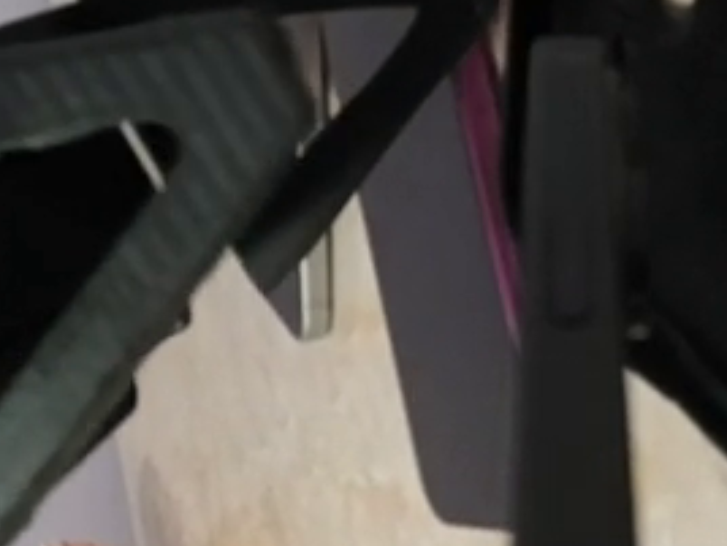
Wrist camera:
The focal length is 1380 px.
Give the depth of pixel column 318, row 425 relative to the camera. Answer: Roughly 422 mm
whats closer to the camera pixel column 557, row 91 or pixel column 676, row 28 Answer: Pixel column 557, row 91
Distance, pixel column 676, row 28 to pixel column 557, row 91? Answer: Roughly 85 mm
How much farther into the scene does pixel column 446, row 541 lie than pixel column 646, row 427? Answer: Roughly 98 mm
